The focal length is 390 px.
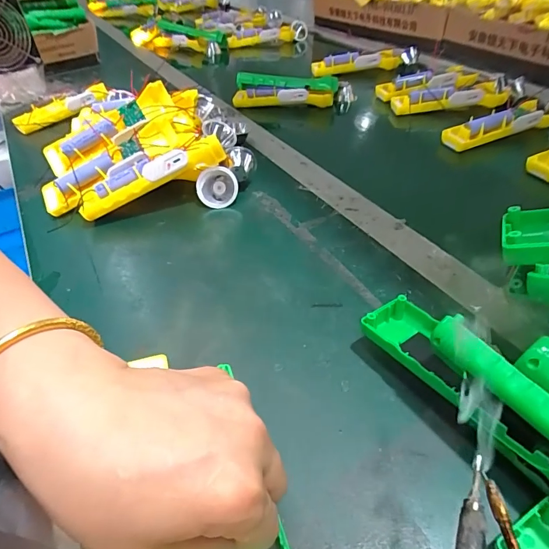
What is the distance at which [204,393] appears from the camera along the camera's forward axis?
0.541 ft

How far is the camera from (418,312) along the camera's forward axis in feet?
0.932

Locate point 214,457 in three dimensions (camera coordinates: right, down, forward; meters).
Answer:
(-0.022, 0.068, 0.144)

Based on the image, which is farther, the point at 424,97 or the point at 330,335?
the point at 424,97

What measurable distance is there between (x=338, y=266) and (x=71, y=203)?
303 mm

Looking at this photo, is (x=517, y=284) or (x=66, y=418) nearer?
(x=66, y=418)

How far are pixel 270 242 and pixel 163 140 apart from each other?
0.177 meters

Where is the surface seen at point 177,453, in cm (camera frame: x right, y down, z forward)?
(-3.5, 6.5, 14.2)

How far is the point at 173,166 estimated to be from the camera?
404mm

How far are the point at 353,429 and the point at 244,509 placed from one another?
0.122 m

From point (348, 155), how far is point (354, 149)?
1.5cm

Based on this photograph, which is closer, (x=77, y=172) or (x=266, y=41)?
(x=77, y=172)

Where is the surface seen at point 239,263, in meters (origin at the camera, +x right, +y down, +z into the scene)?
(-0.035, -0.011, 0.389)

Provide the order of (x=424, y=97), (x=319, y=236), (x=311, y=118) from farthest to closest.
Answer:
(x=311, y=118) > (x=424, y=97) > (x=319, y=236)

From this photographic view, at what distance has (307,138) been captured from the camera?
0.664 meters

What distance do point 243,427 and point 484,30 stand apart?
0.917 metres

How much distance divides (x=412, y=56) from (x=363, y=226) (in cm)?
54.0

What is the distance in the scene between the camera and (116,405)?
14.8 cm

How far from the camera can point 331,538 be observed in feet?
0.678

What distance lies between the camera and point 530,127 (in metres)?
0.523

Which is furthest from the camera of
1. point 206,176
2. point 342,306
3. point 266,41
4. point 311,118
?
point 266,41

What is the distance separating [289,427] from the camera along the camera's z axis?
0.251 m

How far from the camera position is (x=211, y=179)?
44.6cm
